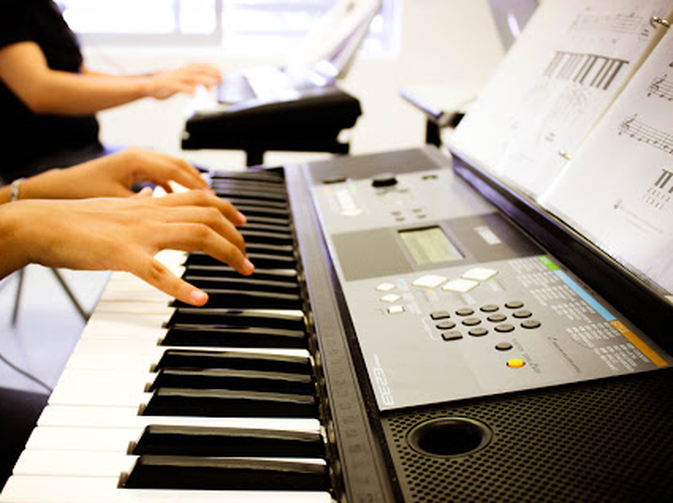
Query: When you look at this photo, can you tell me which of the two, the black piano key located at (225, 473) or the surface at (597, 293), is positioned farther away from the camera that took it?
Result: Of the black piano key located at (225, 473) and the surface at (597, 293), the one with the larger depth is the surface at (597, 293).
Query: which one closer to camera, the surface at (365, 418) or the surface at (575, 219)?
Result: Checking the surface at (365, 418) against the surface at (575, 219), the one with less depth is the surface at (365, 418).
Query: Would you say the white piano key located at (92, 462) sits under 26 centimeters away from the camera? Return a boolean.
Result: false
Query: quick q: the surface at (385, 310) under 30 centimeters from the cam? Return a boolean.
Result: false
Query: how far between the white piano key located at (92, 462) and the surface at (365, 418)
I need it in cm.
Result: Measured in 3D, the distance from the white piano key located at (92, 462) to the surface at (365, 418) is 12 centimeters.
